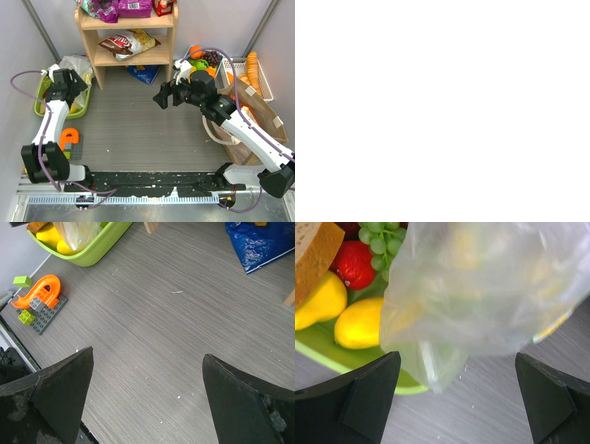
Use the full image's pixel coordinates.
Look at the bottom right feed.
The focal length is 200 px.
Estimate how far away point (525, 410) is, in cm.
36.1
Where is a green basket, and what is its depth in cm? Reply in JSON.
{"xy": [307, 353], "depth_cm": 20.6}
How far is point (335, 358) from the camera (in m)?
0.218
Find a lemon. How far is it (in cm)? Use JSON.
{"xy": [357, 324], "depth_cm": 24.0}
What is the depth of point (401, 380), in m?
0.241
